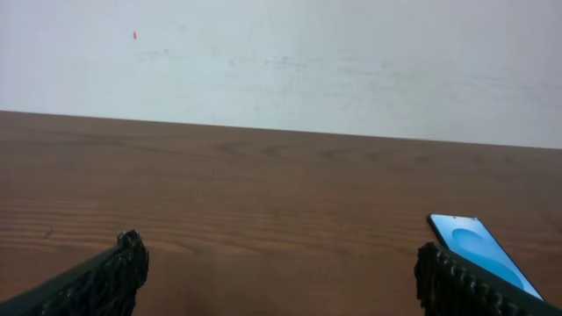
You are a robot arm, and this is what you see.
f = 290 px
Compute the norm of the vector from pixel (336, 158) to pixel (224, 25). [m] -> around 0.324 metres
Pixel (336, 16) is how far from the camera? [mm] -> around 534 millimetres
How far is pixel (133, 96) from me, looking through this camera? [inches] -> around 22.6 inches
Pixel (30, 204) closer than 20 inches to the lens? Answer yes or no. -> yes
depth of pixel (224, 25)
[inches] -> around 20.7 inches
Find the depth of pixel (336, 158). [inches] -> around 21.3 inches
